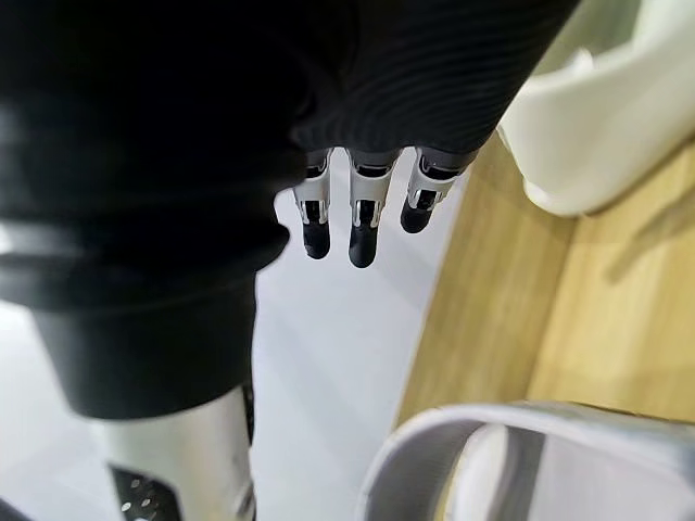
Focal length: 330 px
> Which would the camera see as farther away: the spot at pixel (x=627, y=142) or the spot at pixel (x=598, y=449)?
The spot at pixel (x=627, y=142).
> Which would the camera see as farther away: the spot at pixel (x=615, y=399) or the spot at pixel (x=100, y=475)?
The spot at pixel (x=100, y=475).
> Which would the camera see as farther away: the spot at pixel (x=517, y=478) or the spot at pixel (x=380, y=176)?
The spot at pixel (x=517, y=478).
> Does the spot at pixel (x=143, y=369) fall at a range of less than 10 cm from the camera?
Yes.
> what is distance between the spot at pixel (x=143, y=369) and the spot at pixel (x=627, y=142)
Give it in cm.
17.0 cm.
